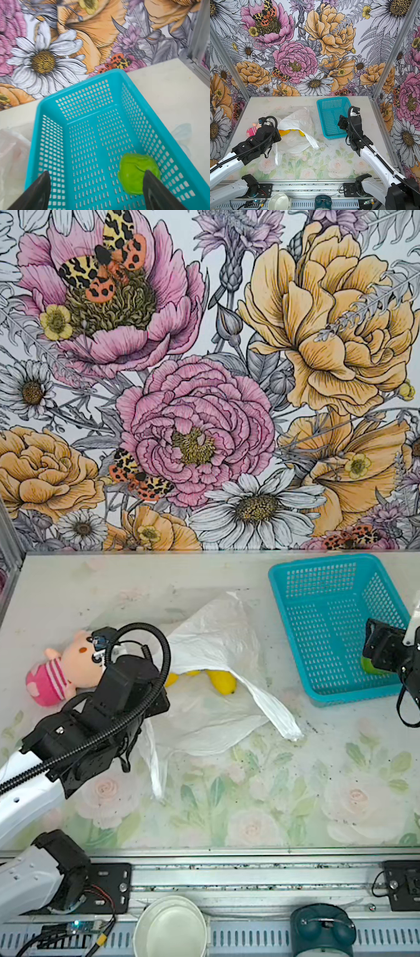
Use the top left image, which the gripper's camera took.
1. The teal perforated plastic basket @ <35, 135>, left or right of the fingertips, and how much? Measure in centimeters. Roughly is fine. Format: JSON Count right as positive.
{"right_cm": -14}
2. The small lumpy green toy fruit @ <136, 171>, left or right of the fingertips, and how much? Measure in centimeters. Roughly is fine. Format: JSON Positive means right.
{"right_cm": 7}
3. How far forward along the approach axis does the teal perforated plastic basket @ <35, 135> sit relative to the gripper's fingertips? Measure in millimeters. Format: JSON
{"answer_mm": 160}
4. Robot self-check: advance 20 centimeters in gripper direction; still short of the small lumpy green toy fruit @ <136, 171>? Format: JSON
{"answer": false}
